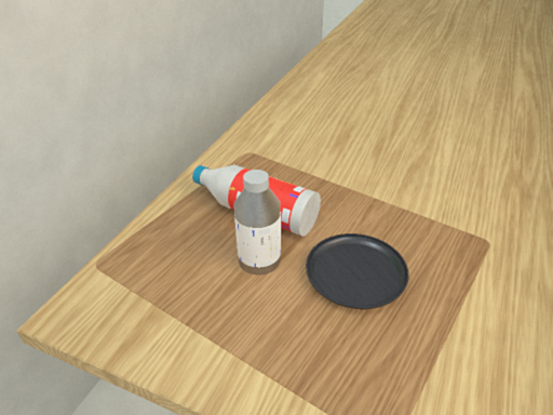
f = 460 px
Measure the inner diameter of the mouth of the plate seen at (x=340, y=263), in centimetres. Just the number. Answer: 12.9
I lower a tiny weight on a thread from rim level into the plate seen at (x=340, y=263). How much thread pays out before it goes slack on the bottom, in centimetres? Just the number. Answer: 0.9
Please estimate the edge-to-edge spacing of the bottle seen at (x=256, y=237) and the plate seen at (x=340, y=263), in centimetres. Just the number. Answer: 3.6
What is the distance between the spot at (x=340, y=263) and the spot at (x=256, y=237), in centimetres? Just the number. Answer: 13.0
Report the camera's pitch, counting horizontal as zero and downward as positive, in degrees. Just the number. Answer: 39
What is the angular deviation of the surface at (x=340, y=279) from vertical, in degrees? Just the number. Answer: 90
